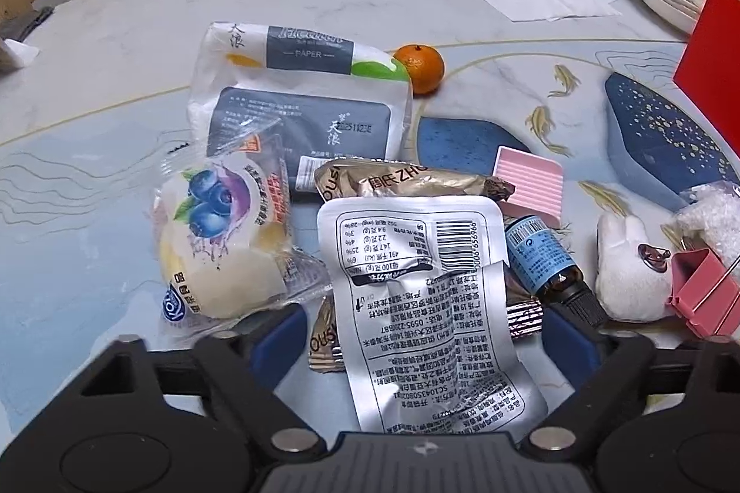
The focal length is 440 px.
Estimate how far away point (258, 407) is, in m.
0.07
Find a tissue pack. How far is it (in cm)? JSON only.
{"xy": [298, 90], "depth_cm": 22.0}
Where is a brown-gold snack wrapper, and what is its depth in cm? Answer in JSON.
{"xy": [405, 179], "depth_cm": 18.8}
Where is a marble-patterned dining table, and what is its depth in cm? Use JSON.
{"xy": [104, 61], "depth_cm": 30.9}
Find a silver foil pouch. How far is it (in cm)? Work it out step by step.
Pixel: (429, 301)
Opposite edges: (338, 333), (505, 301)
Apparent span = √((505 - 338)² + (333 - 301)²) = 170 px
Real span ≈ 5.9 cm
Depth = focal length · real span / apparent span = 440 · 5.9 / 170 = 15.3 cm
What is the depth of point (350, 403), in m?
0.16
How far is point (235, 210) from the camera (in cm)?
16.3
